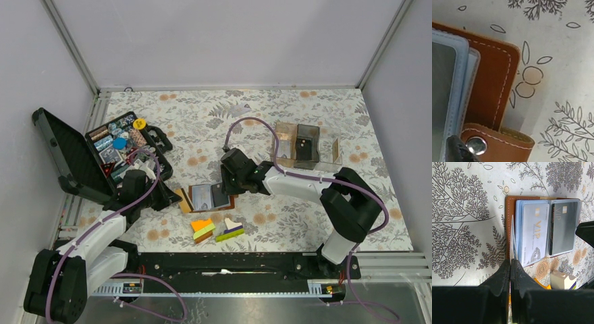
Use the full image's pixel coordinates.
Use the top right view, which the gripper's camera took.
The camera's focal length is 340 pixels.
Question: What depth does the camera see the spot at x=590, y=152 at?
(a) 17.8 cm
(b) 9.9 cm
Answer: a

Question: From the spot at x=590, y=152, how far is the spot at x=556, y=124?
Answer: 2.2 cm

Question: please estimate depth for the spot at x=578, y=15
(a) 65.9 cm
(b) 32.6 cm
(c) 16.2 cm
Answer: c

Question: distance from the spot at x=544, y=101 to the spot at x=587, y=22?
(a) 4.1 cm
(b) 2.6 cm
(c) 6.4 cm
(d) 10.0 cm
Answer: a

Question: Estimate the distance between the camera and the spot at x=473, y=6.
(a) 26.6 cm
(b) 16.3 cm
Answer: b

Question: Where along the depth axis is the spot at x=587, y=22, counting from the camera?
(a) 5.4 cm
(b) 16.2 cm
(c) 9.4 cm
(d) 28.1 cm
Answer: b

